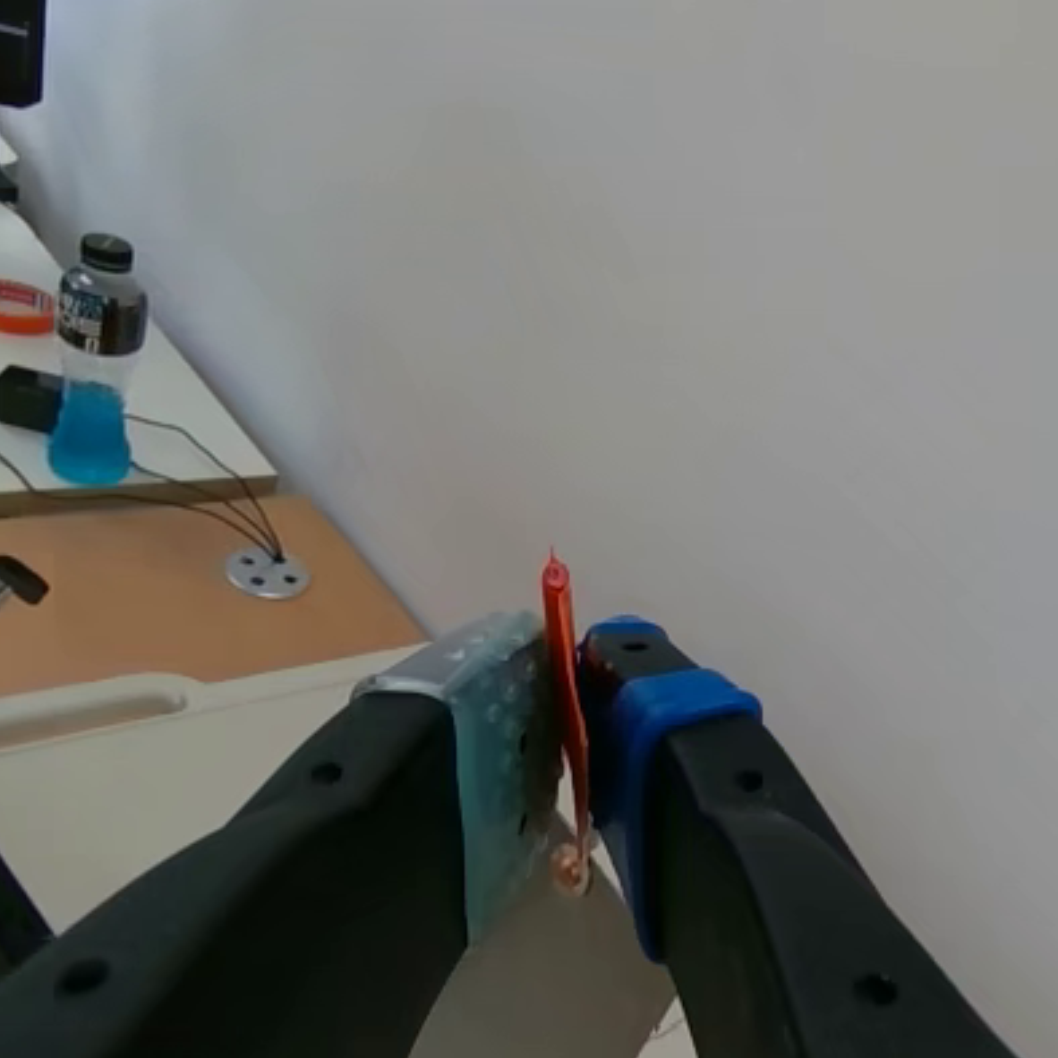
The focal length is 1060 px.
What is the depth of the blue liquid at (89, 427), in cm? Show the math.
Physical size ≈ 9.0 cm
Edges: (89, 385), (89, 484)
Size in the image = 484 - 385 = 99 px
Depth = focal length * physical size / size in the image = 1060 * 9.0 / 99 = 96.4 cm
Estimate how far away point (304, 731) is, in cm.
53.7
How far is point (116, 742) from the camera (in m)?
0.486
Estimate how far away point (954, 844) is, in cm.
63.4
